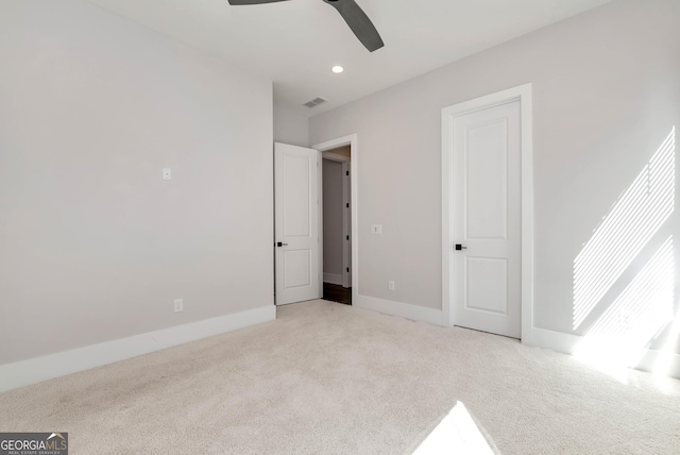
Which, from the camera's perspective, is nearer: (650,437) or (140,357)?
(650,437)

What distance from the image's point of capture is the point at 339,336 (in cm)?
309

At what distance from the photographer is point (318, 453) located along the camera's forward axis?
1478 mm

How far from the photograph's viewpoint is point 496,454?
4.82 ft

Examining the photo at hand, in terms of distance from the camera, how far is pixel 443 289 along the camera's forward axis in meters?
3.41

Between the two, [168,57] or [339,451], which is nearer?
[339,451]

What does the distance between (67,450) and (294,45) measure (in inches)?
132

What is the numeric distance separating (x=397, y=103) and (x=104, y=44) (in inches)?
117

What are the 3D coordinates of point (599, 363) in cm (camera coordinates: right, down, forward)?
(208, 108, 246)

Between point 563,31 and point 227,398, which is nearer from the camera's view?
point 227,398

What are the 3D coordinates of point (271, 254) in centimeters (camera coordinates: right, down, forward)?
(-84, 33, 379)

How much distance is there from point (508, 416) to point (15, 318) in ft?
10.8

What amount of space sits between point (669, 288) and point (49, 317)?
457 cm

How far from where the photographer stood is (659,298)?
7.48 feet

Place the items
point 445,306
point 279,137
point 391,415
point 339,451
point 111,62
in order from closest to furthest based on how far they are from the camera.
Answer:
point 339,451 < point 391,415 < point 111,62 < point 445,306 < point 279,137

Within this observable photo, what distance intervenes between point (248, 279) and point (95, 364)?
4.89 feet

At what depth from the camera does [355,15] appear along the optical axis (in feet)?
7.06

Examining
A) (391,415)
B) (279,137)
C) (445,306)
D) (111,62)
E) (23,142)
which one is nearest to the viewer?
(391,415)

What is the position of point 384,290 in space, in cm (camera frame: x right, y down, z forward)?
(57, 82, 401)

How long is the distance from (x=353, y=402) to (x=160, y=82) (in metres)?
3.15

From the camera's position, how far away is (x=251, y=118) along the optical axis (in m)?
3.58

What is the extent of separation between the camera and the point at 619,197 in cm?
241

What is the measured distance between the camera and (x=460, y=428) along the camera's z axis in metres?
1.66
